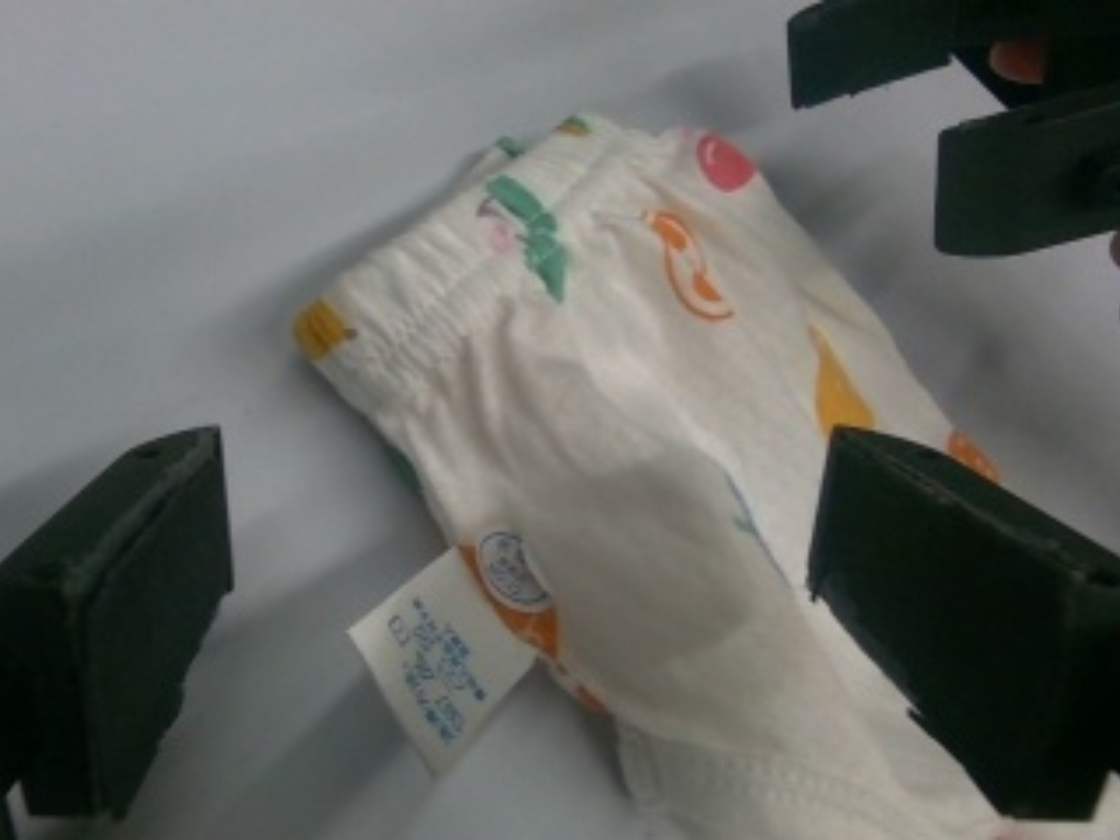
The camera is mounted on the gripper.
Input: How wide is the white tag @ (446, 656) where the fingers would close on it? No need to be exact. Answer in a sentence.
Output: I'd estimate 2 centimeters.
